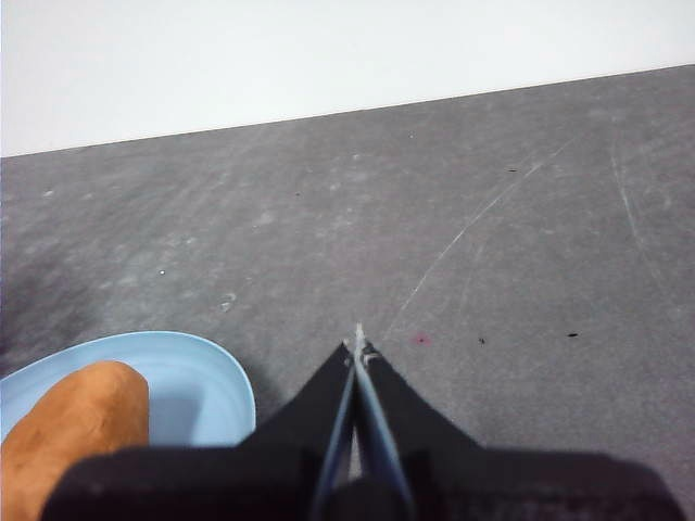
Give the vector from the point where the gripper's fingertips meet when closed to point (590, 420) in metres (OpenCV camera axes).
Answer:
(0.116, 0.054, 0.110)

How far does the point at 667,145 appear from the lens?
0.477 metres

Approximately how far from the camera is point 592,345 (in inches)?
11.15

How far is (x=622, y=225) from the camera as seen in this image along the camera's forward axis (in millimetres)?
377

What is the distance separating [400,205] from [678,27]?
0.490 meters

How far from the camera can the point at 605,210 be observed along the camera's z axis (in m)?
0.399

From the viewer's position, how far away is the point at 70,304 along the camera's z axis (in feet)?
1.361

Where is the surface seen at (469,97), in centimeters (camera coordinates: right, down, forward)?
(16.7, -23.9, 72.3)

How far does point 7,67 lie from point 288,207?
62.2 centimetres

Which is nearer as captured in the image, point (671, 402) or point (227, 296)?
point (671, 402)

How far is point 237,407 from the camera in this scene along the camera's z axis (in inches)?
10.91

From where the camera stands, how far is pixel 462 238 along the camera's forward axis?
40.1 cm

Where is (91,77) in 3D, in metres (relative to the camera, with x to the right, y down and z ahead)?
(-0.422, -0.290, 0.785)

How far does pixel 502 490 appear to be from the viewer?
0.053 metres

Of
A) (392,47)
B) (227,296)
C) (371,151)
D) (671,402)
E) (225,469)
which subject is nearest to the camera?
(225,469)

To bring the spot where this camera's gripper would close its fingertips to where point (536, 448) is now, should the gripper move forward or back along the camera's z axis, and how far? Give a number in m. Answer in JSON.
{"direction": "forward", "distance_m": 0.103}

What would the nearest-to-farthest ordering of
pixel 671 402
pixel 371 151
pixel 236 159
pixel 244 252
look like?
pixel 671 402 < pixel 244 252 < pixel 371 151 < pixel 236 159

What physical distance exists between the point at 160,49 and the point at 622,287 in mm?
725

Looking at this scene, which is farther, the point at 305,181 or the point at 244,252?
the point at 305,181

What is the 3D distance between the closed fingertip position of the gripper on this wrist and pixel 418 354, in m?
0.175

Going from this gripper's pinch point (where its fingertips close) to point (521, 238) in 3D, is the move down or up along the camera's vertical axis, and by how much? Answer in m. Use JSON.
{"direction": "up", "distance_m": 0.042}

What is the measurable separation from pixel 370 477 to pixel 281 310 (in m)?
0.266

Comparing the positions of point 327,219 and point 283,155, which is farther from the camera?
point 283,155

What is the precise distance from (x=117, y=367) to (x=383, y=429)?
0.214 m

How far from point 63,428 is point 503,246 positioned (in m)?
0.305

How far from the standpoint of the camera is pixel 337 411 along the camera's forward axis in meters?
0.091

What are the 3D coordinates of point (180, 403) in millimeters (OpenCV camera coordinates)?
(-105, 87, 295)
